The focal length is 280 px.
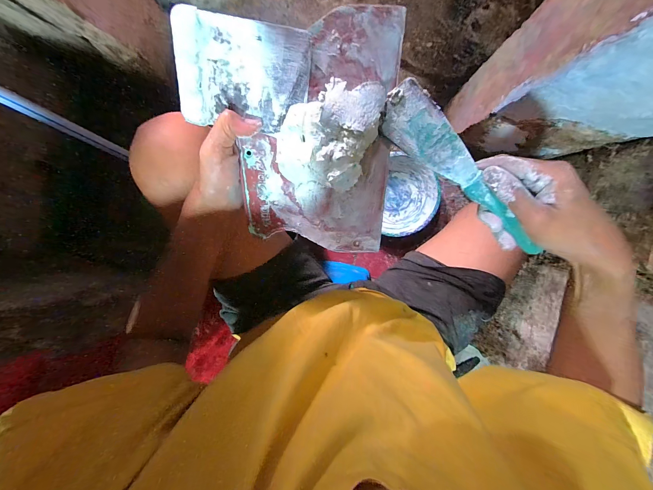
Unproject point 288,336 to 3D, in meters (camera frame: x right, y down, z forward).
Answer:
(-0.044, 0.105, 0.318)

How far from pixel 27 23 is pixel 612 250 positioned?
0.914m

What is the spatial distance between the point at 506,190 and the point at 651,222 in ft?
0.923

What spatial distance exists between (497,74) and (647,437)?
49.3cm

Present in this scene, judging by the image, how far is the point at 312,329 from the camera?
1.091 ft

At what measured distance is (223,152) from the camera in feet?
0.788

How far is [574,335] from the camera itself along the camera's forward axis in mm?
282

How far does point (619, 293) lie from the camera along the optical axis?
0.771 ft

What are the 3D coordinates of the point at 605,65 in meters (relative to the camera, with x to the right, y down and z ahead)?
(0.270, -0.174, 0.270)

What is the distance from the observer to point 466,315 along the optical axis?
492 millimetres

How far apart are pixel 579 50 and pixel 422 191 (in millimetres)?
444

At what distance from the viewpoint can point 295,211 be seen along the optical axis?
29.0 cm

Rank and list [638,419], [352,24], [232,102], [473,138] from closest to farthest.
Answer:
[352,24]
[232,102]
[638,419]
[473,138]

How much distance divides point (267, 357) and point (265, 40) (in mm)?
281

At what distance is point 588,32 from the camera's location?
280mm

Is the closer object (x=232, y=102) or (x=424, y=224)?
(x=232, y=102)

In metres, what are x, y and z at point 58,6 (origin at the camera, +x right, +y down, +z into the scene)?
(-0.386, -0.344, 0.402)

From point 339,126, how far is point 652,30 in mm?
258

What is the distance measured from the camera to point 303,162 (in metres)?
0.241

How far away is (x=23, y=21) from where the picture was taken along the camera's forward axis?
1.649 ft

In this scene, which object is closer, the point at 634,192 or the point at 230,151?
the point at 230,151

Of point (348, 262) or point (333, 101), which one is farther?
point (348, 262)

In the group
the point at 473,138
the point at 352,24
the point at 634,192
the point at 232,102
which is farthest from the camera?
the point at 473,138
